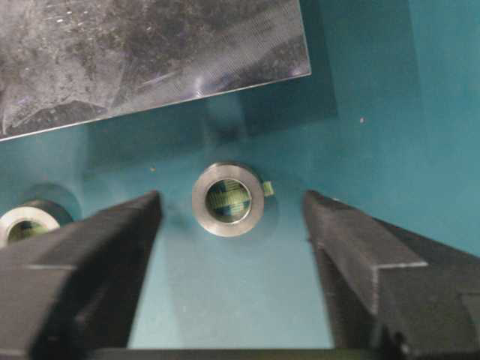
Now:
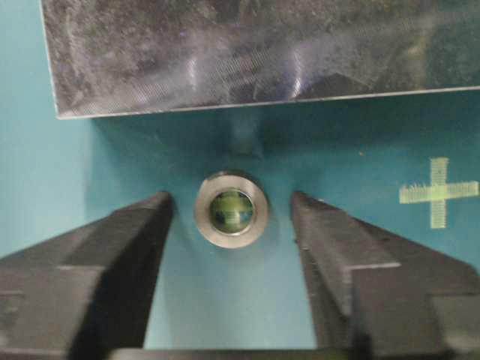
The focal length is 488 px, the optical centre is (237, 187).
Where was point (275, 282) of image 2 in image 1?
hidden
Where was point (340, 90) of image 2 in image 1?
[81, 115]
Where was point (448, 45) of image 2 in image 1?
[170, 61]
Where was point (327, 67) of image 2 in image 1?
[64, 95]
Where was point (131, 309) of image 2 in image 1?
on the gripper
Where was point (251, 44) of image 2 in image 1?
out of view
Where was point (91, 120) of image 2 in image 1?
out of view
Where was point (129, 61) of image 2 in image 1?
out of view
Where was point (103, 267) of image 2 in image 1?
on the gripper
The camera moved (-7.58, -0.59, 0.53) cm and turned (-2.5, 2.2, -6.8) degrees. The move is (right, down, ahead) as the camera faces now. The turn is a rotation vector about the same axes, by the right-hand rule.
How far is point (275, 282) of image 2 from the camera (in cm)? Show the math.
Match in image 1: hidden, so can't triangulate
Depth: about 17.4 cm
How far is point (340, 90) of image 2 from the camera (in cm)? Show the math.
Match in image 1: (81, 115)
Lens distortion: small
Corrected for the turn = (81, 115) rotated by (2.5, -2.2, 6.8) degrees = (70, 73)
Shift in x = 70 - 340 = -270 px
Pixels from centre = 70 - 237 = -167 px
Depth = (focal length * move right - pixels from centre * move ahead) / shift = (488 * (-7.58) - (-167) * 0.53) / (-270) = (-3699.04 - (-88.51)) / (-270) = -3610.53 / (-270) = 13.4 cm
